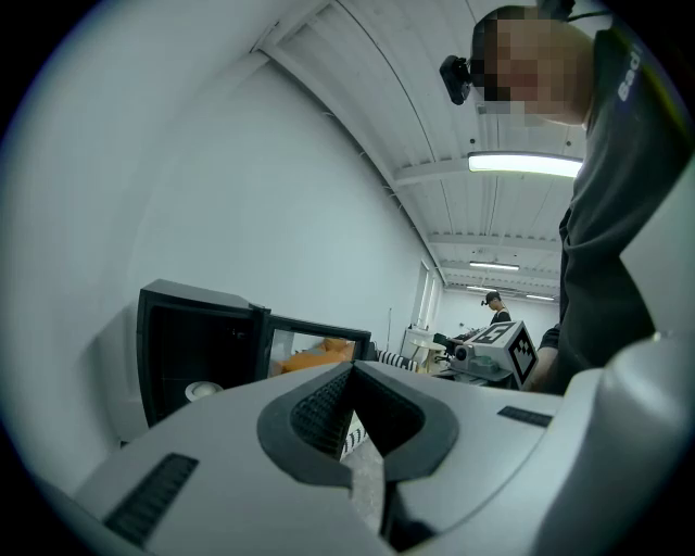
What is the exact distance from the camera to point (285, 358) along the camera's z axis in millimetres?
497

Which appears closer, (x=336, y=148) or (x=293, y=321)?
(x=293, y=321)

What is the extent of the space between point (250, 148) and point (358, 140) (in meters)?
1.127

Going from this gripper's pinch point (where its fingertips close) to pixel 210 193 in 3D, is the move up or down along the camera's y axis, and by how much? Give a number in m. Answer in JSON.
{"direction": "up", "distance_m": 0.514}

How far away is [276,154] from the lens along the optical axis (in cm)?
91.7

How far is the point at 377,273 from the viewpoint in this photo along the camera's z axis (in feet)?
6.700

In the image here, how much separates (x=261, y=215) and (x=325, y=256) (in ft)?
1.989

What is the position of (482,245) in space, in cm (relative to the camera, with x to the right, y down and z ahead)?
(258.3, -64.8, 265.9)

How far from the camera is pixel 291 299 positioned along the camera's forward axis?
3.751 feet

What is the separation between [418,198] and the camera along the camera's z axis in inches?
91.98

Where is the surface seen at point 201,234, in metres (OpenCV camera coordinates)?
(-0.776, -0.235, 0.664)

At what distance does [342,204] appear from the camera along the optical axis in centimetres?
147.5

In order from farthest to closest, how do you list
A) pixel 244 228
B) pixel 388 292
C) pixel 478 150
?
pixel 388 292 > pixel 478 150 > pixel 244 228

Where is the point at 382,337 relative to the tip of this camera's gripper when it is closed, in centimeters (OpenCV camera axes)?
(46.7, 80.1, 219.0)

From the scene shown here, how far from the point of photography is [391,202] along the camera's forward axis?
222.2 centimetres

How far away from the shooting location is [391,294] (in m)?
2.399

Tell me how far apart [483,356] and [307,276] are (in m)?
1.195

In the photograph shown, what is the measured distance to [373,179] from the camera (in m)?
1.836

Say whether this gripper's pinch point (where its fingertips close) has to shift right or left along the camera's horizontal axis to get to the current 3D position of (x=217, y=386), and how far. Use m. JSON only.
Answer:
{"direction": "left", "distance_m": 0.514}

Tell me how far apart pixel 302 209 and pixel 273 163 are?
1.263ft

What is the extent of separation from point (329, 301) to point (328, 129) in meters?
1.636

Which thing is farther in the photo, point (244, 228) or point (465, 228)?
point (465, 228)

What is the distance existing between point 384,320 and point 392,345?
64.6cm

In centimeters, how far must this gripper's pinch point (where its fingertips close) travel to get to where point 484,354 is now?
17.4

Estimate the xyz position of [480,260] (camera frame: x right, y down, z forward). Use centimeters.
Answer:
(330.9, -48.4, 351.4)

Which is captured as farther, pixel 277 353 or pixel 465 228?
pixel 465 228

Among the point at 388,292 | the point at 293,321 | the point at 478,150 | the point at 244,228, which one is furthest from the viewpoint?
the point at 388,292
